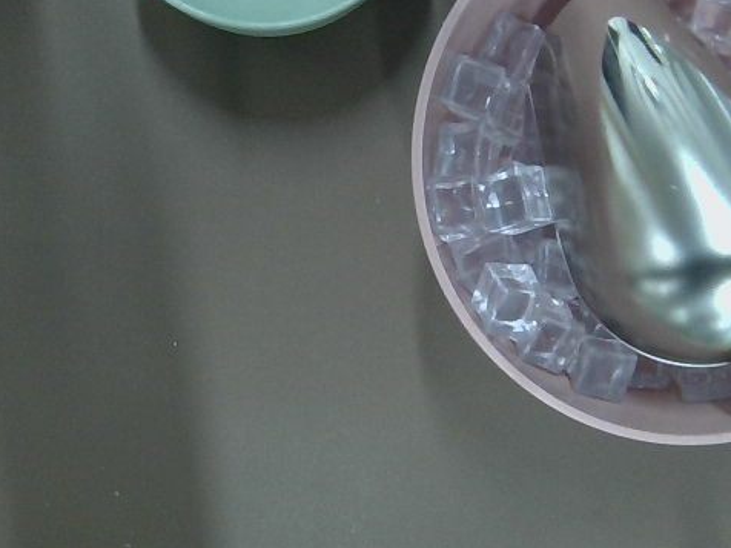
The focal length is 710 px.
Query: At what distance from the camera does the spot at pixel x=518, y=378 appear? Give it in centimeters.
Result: 24.8 centimeters
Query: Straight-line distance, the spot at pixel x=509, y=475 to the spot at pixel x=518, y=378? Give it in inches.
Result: 4.4 inches
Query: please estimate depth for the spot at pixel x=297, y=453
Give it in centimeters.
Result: 33.5 centimeters
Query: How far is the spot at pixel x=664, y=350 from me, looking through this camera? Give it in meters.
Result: 0.256 meters
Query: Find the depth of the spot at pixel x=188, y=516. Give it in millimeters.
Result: 332 millimeters
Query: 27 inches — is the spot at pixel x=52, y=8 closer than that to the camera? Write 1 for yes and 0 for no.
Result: 1
